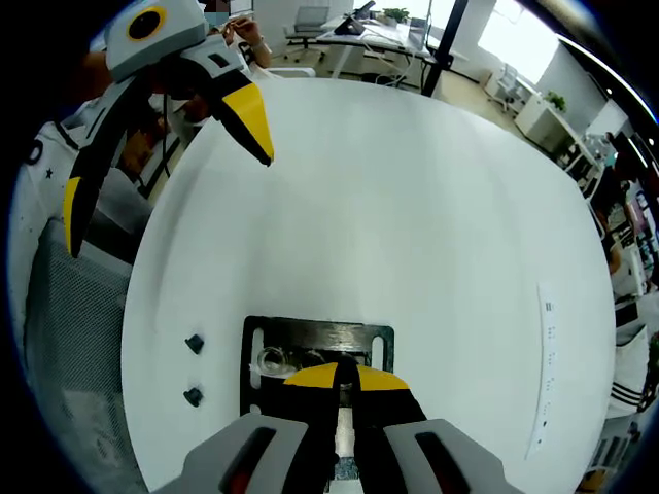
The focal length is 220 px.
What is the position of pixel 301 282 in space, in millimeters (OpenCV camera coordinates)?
(-37, 21, 207)

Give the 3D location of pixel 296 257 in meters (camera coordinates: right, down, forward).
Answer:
(-0.043, -0.002, 0.216)

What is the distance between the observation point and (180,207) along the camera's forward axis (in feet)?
0.739

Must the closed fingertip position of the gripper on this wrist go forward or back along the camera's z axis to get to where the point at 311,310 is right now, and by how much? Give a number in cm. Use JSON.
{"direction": "forward", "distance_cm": 7.3}

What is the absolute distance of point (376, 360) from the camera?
18.6 cm

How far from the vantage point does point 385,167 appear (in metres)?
0.272

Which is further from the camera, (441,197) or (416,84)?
(416,84)

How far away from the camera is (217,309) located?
0.621 ft

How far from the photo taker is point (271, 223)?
0.744 ft

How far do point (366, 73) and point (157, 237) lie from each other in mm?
2004

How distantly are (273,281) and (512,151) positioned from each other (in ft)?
1.911

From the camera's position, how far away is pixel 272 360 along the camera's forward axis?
136mm

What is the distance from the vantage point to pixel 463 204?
265mm

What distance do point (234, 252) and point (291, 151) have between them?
15.9 cm

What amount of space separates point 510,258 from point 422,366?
201mm

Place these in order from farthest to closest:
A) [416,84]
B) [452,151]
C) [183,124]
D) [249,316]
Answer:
[416,84] > [183,124] > [452,151] > [249,316]

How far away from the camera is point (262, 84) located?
1.149 ft

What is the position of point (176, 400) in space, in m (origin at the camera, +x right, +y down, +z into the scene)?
(-0.173, 0.149, 0.146)

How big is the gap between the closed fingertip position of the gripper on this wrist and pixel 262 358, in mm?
60

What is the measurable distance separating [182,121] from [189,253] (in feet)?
2.530

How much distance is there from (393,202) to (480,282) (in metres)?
0.145

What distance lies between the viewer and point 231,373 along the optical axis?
0.554 feet

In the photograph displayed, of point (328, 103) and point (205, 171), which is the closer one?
point (205, 171)

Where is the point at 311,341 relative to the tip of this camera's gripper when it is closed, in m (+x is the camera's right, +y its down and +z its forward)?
(-0.024, -0.004, 0.021)

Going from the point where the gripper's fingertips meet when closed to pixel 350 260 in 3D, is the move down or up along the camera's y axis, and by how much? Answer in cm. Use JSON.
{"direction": "up", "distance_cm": 6.1}

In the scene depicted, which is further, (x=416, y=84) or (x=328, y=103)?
(x=416, y=84)

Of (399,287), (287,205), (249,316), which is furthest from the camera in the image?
(287,205)
